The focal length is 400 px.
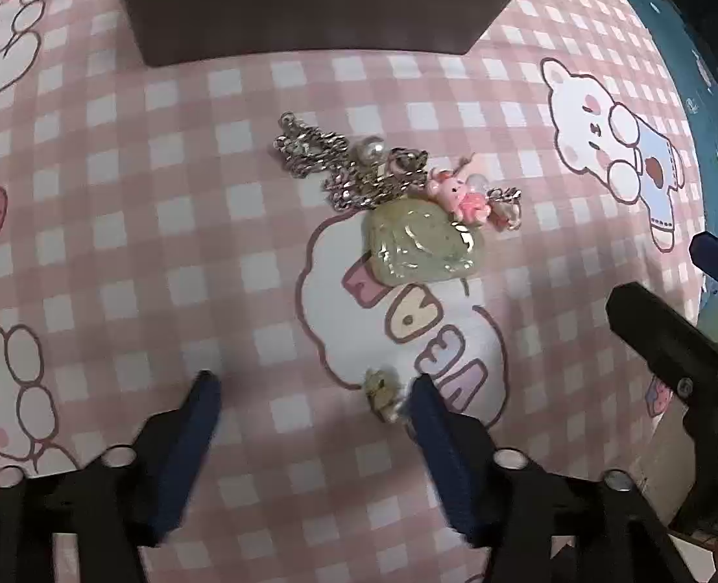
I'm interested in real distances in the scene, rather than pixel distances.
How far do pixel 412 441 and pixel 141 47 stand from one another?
6.83 inches

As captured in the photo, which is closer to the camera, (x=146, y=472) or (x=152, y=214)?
(x=146, y=472)

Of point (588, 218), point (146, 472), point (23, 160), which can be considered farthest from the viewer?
point (588, 218)

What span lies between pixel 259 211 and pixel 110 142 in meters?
0.061

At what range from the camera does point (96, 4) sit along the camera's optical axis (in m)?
0.111

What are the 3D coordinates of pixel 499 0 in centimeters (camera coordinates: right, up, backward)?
(5.7, 10.8, -11.4)

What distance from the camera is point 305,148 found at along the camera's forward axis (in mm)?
130

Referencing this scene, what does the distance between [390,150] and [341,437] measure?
0.103 m

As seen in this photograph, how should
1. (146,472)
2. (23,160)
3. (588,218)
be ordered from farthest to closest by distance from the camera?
(588,218)
(23,160)
(146,472)

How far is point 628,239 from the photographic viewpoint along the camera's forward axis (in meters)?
0.173

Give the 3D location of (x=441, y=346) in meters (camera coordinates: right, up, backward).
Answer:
(0.030, -0.020, -0.141)

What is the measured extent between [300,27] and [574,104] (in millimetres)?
143

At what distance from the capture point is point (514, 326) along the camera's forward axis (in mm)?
150

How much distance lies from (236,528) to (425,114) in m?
0.170

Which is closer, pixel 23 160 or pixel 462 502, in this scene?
pixel 462 502

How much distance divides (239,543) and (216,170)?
0.132 meters

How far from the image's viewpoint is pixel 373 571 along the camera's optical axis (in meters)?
0.130

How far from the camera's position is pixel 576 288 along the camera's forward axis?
0.160 metres

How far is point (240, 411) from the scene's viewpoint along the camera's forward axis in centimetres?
12.1

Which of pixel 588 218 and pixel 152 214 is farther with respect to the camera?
pixel 588 218

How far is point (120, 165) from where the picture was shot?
0.114 meters

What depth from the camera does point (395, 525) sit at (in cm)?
13.3

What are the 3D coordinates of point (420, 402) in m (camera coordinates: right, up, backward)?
(0.018, -0.031, -0.108)
